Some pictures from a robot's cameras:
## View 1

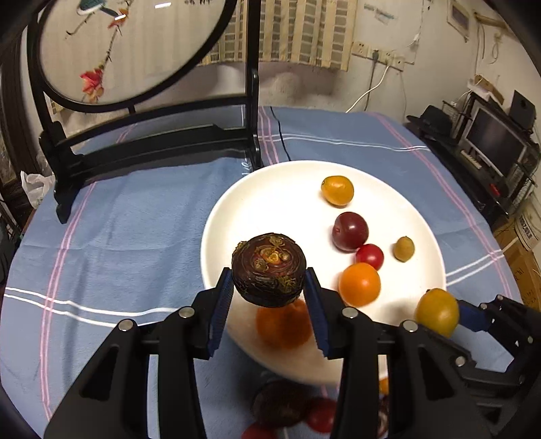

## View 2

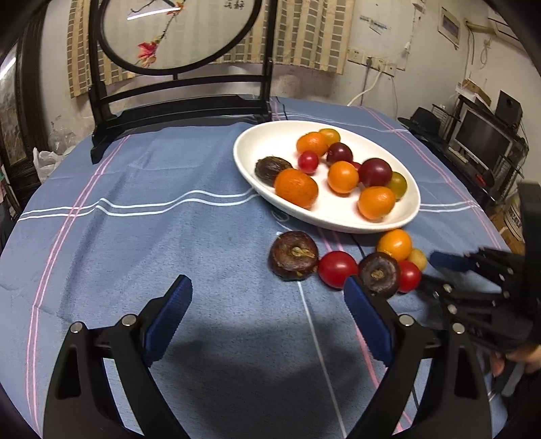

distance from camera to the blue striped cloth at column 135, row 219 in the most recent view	19.2 centimetres
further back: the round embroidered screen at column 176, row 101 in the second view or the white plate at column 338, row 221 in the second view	The round embroidered screen
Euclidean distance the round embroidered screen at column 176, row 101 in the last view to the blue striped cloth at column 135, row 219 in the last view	26.3 centimetres
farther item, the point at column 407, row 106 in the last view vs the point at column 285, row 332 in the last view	The point at column 407, row 106 in the last view
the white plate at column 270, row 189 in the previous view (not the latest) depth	24.7 centimetres
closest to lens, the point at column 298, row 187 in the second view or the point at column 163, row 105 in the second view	The point at column 298, row 187 in the second view
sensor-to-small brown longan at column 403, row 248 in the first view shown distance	19.0 centimetres
